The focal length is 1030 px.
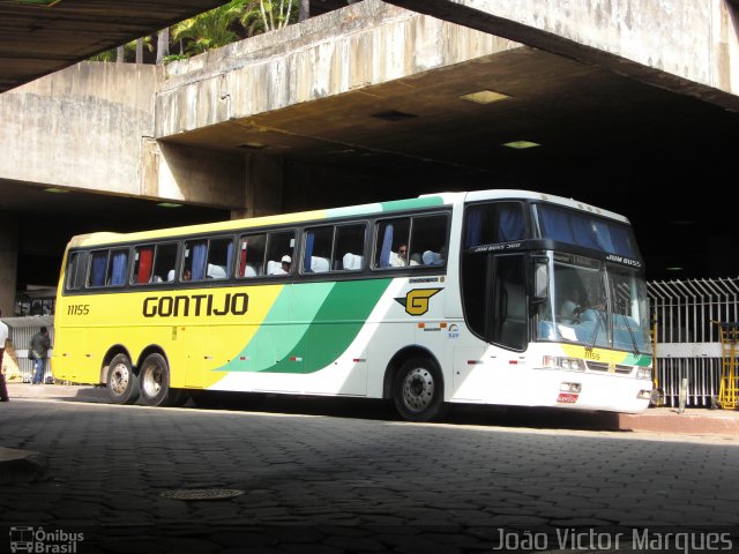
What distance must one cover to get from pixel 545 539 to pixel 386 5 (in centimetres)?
1529

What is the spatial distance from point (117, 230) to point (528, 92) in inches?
896

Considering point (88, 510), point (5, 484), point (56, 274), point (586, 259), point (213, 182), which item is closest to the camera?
point (88, 510)

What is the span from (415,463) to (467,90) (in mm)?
11314

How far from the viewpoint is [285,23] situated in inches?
1523

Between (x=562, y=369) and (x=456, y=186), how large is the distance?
54.1 feet

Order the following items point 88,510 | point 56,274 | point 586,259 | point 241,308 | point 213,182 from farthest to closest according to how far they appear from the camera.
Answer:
point 56,274 > point 213,182 > point 241,308 > point 586,259 > point 88,510

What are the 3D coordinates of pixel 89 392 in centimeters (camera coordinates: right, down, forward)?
(-713, 295, 2609)

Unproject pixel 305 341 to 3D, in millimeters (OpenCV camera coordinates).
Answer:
(-1131, 1131, 18094)

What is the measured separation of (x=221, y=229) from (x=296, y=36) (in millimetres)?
4769

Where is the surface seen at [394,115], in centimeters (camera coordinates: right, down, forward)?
(53, -345, 2197)

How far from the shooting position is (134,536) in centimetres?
572

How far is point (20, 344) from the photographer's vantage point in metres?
34.6

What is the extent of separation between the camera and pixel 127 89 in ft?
83.3

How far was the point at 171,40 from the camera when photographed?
4634cm

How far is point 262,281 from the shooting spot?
19016mm

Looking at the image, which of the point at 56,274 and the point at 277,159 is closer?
the point at 277,159

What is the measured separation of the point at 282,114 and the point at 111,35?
1300cm

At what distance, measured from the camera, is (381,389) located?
54.7 ft

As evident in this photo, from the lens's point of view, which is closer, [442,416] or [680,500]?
[680,500]

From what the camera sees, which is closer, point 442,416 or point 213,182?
point 442,416

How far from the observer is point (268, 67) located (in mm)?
21938

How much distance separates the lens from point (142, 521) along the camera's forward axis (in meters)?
6.29
